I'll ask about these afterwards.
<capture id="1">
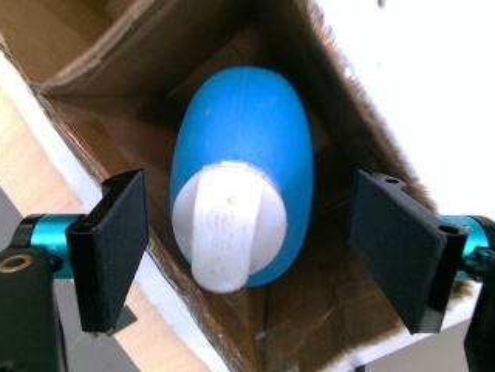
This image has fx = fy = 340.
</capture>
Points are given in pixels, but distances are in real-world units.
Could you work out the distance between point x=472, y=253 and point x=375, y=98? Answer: The distance is about 21.0cm.
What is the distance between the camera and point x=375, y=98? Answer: I'd estimate 26.8cm.
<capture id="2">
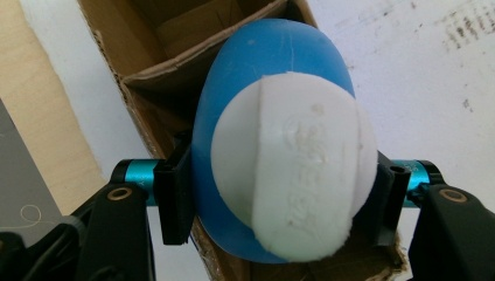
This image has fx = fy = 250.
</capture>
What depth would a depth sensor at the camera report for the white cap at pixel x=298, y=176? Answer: 5.7cm, roughly.
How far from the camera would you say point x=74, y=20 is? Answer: I'd estimate 29.2cm.
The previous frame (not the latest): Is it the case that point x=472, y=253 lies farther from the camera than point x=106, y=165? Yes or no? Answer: No.
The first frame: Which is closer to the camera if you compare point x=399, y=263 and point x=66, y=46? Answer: That would be point x=399, y=263.
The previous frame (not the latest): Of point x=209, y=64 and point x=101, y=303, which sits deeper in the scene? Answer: That's point x=209, y=64.
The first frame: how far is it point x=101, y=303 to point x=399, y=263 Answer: I get 7.1cm.
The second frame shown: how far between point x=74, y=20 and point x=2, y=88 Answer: It's about 12.8cm.
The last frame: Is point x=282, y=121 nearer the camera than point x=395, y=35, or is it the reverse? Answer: It's point x=282, y=121.
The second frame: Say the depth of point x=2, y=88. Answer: Around 31.2cm.
